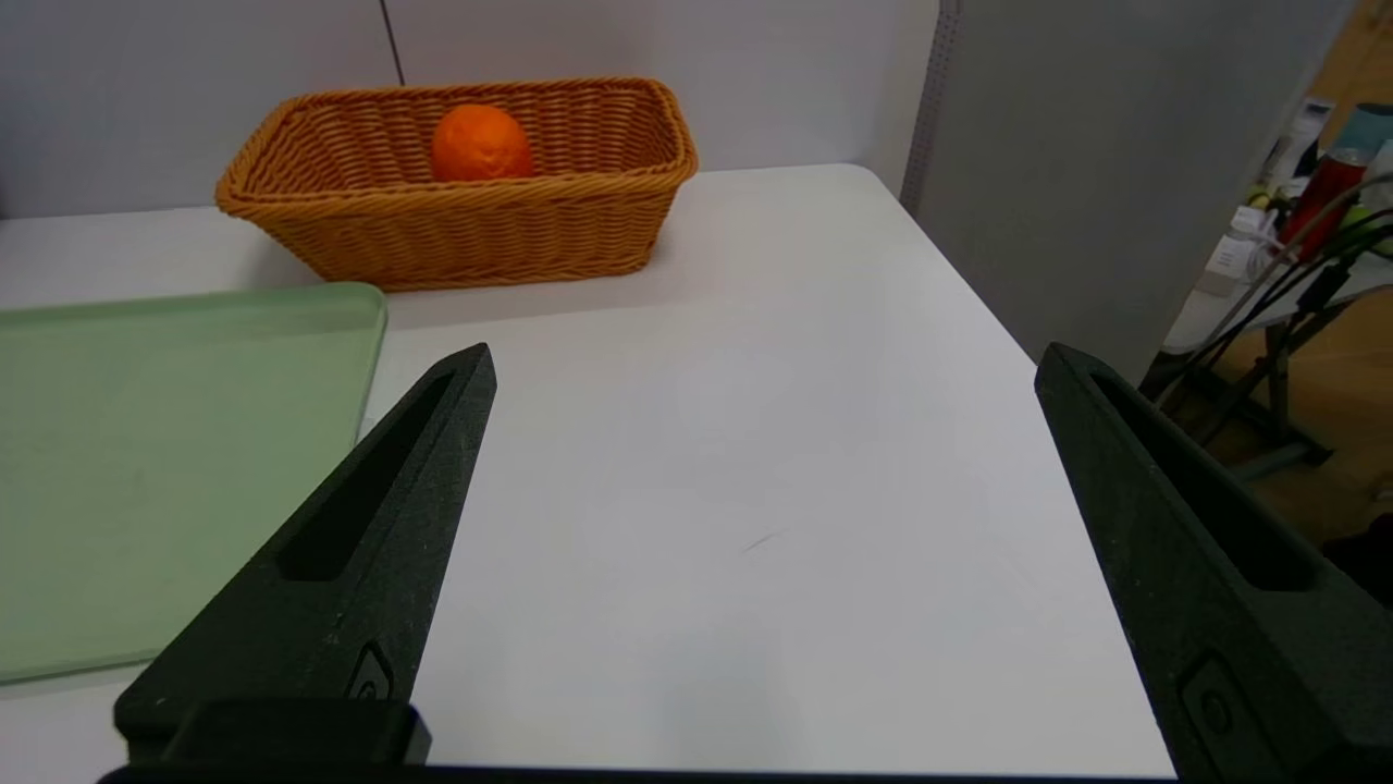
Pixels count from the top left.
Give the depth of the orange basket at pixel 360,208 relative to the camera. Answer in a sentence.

Measured from the camera, the orange basket at pixel 360,208 is 40.6 centimetres away.

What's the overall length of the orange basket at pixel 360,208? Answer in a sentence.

The actual length of the orange basket at pixel 360,208 is close to 27.8 centimetres.

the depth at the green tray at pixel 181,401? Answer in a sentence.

The green tray at pixel 181,401 sits 39.2 centimetres from the camera.

